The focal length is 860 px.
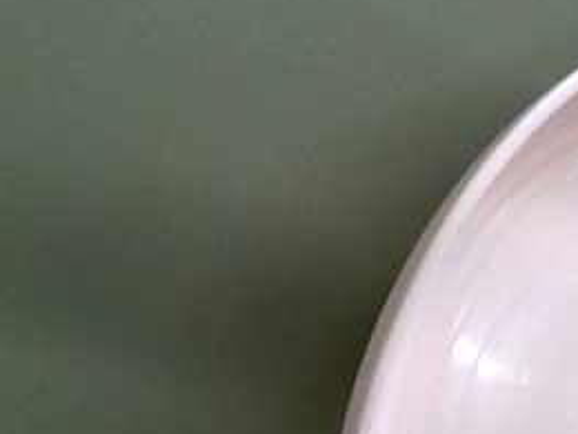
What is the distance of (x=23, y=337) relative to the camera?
0.916ft

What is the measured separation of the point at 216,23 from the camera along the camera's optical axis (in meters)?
0.266

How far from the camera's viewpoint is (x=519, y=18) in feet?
0.894

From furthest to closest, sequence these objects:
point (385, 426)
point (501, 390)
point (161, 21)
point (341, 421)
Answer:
point (341, 421) > point (161, 21) > point (501, 390) > point (385, 426)

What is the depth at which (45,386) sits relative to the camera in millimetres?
282

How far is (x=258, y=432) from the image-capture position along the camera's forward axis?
0.291m

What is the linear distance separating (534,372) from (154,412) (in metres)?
0.136

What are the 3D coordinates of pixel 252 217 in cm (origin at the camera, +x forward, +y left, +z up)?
(27.8, 1.1, 0.0)

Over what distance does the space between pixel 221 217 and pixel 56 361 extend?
6.9 centimetres

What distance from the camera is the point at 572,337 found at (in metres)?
0.202

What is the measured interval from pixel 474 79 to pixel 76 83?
0.405 ft

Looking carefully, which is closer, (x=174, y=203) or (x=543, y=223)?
(x=543, y=223)

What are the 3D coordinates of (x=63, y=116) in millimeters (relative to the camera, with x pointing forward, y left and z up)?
(268, 67, 30)

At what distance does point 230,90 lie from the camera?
0.270 m

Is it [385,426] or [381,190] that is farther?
[381,190]

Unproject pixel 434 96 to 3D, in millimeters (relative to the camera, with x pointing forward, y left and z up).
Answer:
(275, -47, 39)

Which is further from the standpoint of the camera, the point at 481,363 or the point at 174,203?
the point at 174,203

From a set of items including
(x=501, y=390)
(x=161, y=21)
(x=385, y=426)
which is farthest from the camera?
(x=161, y=21)

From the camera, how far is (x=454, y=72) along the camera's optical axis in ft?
0.900

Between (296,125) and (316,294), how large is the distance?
56 millimetres

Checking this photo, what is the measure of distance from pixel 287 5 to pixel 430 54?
48 mm

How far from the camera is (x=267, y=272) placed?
28.1 centimetres
